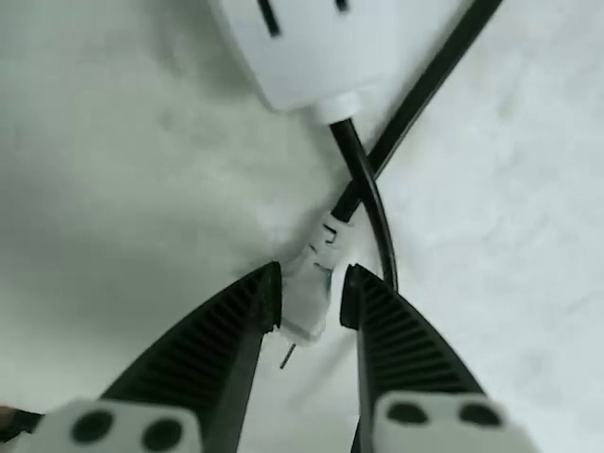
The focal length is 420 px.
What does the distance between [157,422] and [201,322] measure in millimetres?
32

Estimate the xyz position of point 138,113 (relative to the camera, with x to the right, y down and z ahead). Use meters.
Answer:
(-0.039, -0.026, 0.096)

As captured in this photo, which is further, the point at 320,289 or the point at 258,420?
the point at 258,420

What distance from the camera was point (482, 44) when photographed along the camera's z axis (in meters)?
0.091

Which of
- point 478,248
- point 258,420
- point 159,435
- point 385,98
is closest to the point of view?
point 159,435

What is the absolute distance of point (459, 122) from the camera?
10.0 centimetres

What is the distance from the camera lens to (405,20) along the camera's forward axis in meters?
0.087

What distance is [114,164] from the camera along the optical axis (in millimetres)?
104

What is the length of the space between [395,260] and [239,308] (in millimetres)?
47

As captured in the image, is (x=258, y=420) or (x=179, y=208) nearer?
(x=179, y=208)

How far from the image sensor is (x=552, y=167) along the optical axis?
0.108 m

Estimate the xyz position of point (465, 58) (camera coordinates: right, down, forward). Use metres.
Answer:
(0.033, -0.036, 0.092)

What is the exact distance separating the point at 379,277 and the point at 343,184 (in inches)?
1.38

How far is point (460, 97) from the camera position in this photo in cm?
9.7

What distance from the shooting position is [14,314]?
5.17 inches

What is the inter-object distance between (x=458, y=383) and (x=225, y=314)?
0.056 metres

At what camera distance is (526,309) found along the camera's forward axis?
0.138 m

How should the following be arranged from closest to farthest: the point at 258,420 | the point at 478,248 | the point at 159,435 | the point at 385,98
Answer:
the point at 159,435 → the point at 385,98 → the point at 478,248 → the point at 258,420

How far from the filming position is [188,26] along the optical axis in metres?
0.087

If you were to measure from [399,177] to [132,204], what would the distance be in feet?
0.226

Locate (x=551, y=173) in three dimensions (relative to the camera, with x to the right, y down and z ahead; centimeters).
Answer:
(6.2, -1.4, 10.9)

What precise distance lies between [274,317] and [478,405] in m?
0.063

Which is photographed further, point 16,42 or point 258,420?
point 258,420
